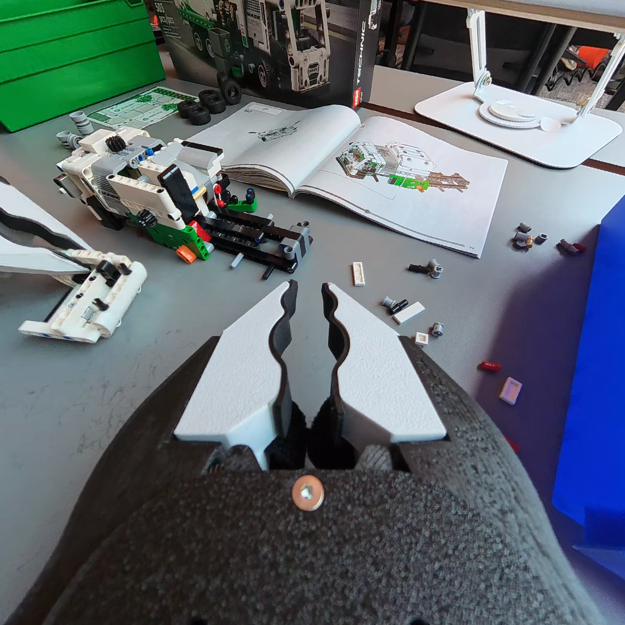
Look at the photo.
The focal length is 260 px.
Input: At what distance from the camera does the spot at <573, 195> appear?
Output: 27.0 centimeters
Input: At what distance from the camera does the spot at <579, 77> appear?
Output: 225.2 centimeters
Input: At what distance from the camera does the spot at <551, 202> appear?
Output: 26.6 centimeters
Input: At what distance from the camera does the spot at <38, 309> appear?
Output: 21.0 centimeters
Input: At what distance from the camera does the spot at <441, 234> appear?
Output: 24.2 centimeters
